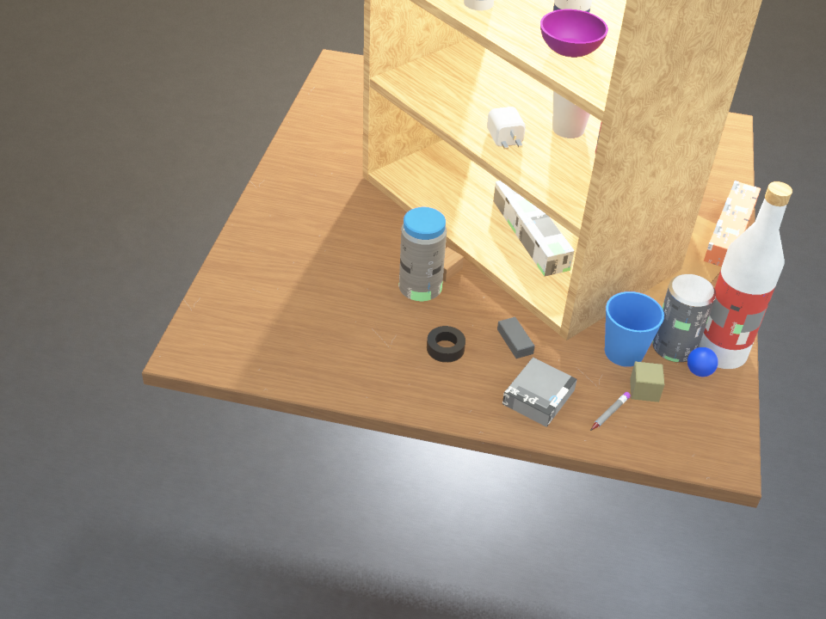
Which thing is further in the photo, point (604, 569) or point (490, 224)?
point (604, 569)

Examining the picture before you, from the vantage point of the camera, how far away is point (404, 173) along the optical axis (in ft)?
5.887

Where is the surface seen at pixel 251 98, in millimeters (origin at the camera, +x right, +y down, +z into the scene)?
(-489, -641, 3156)

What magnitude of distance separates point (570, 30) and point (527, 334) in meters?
0.433

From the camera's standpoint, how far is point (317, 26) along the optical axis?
11.423 ft

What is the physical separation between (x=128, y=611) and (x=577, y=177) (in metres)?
1.153

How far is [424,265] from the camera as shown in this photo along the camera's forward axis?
1533 mm

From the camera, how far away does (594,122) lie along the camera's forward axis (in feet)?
5.231

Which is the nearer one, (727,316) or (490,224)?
(727,316)

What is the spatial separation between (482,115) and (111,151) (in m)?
1.652

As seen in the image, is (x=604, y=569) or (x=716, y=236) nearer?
(x=716, y=236)

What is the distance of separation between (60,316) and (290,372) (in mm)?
1187

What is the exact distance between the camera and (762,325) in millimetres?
2541

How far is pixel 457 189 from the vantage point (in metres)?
1.768

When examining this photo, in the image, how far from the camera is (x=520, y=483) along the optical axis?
217.0 cm

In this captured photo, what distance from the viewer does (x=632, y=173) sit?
1381mm

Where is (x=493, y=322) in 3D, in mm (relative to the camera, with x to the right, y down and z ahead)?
(121, 20, 1566)

